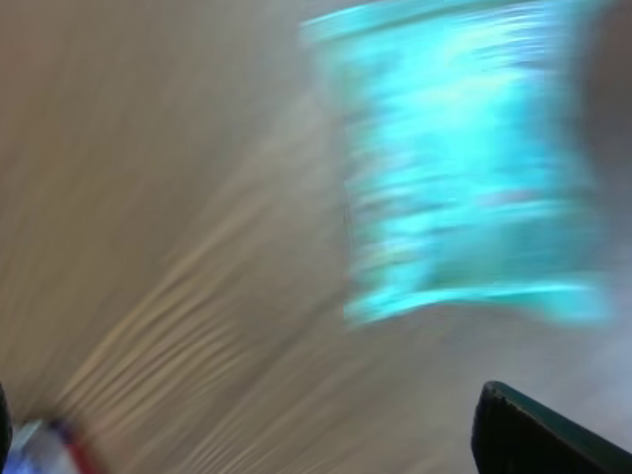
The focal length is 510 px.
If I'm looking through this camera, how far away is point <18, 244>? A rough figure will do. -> ~31 centimetres
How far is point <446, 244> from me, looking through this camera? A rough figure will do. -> ~23 centimetres
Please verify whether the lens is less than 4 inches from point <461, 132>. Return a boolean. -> False
